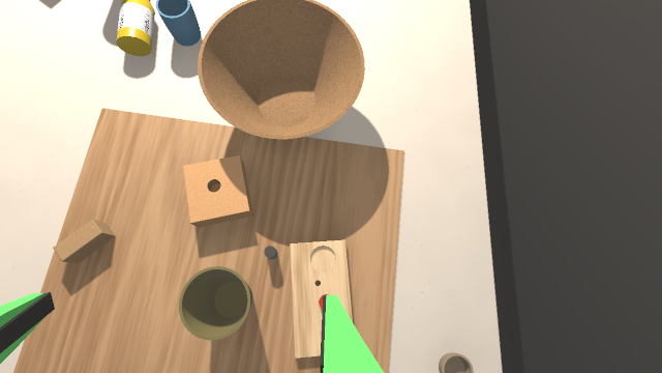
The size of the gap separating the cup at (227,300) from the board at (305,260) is 4.9 cm.
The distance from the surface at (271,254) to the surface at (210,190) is 12.1 cm.
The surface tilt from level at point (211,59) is 64°.
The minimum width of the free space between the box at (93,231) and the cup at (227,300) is 14.6 cm.
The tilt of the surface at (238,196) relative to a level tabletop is 0°.
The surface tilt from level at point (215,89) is 63°.
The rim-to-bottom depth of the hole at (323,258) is 0.4 cm.
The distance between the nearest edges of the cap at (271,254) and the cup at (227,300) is 3.8 cm.
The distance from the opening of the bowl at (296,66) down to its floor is 9.5 cm.
